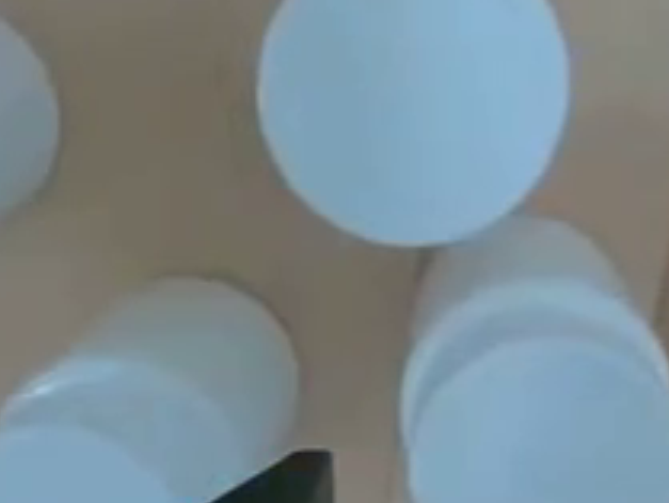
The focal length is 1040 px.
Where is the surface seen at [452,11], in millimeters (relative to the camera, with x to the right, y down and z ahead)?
(14, -27, 118)

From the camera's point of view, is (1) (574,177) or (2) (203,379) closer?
(2) (203,379)

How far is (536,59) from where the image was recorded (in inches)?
4.64

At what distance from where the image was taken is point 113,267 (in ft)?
0.673

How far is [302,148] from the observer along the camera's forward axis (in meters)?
0.123

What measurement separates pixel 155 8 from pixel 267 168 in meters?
0.034

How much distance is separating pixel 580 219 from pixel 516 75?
0.255ft

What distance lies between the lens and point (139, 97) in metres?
0.197

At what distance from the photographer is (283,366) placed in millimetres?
195

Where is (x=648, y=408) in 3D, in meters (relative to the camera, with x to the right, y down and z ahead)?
(0.039, 0.020, 0.125)

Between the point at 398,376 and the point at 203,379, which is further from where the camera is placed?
the point at 398,376

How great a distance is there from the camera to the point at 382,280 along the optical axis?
0.198 meters

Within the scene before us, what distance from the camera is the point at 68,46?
0.197m

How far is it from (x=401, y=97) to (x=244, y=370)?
0.070 metres

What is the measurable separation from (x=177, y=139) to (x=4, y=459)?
7.7 centimetres

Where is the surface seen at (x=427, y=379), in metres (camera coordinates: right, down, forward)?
(0.013, 0.017, 0.136)

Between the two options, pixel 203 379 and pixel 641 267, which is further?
pixel 641 267

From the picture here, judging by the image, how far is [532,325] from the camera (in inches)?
5.17

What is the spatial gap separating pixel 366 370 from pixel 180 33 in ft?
0.232

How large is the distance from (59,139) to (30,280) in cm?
2.8

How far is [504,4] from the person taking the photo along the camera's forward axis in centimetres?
11.7
